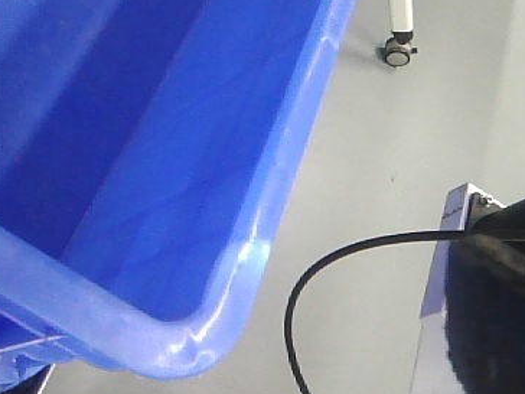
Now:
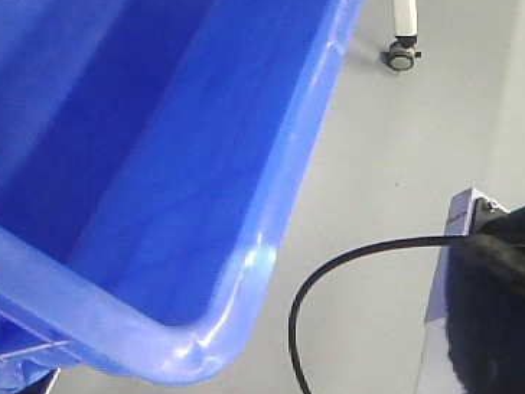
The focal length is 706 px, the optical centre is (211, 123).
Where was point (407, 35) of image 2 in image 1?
[403, 31]
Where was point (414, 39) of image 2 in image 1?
[410, 35]
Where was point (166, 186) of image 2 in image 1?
[161, 182]
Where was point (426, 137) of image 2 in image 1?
[422, 133]
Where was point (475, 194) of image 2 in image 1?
[471, 189]
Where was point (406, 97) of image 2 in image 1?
[402, 93]
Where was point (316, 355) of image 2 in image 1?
[313, 351]
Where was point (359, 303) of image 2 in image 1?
[356, 299]
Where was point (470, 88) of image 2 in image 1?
[466, 84]
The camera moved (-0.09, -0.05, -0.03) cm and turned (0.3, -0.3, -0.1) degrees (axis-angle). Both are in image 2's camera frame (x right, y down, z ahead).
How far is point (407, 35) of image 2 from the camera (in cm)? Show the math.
In image 1: (403, 31)
Lens distortion: small
With the camera's turn undone = (403, 31) rotated by (-0.3, 0.3, 0.1) degrees = (407, 35)
Shift in x = 407 − 407 = 0 px, too small to triangulate
Depth by eye ≈ 166.7 cm
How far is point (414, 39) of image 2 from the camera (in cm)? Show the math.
In image 1: (410, 35)
Lens distortion: small
With the camera's turn undone = (410, 35) rotated by (-0.3, 0.3, 0.1) degrees = (414, 39)
Shift in x = 414 − 414 = 0 px, too small to triangulate
Depth by eye ≈ 169.6 cm
